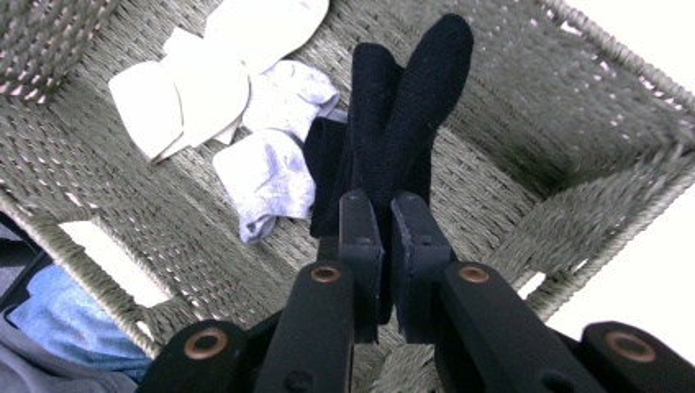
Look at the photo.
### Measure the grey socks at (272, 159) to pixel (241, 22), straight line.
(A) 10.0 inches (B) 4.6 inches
B

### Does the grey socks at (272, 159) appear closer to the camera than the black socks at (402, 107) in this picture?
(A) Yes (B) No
B

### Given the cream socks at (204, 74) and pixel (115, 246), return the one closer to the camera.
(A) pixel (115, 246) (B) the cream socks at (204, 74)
A

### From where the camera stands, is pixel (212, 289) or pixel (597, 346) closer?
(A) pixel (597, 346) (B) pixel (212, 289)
A

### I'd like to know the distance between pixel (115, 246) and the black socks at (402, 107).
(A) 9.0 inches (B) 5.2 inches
A

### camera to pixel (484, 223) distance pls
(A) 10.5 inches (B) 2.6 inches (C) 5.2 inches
A

